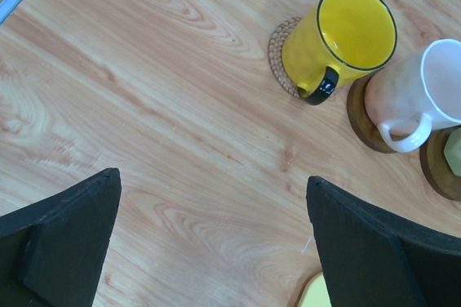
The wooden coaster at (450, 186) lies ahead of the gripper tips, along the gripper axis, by 13.7 cm.
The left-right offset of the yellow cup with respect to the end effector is 14.7 cm right.
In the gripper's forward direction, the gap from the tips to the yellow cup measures 24.7 cm.
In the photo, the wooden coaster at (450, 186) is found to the right of the gripper.
